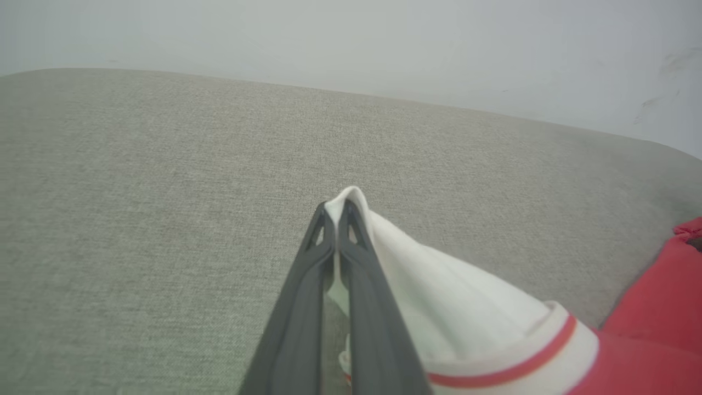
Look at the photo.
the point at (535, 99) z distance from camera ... 55.2cm
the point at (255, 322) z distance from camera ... 12.5cm
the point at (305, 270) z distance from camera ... 7.1cm
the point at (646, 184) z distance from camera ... 28.4cm
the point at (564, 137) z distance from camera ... 34.7cm
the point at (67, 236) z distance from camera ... 14.0cm
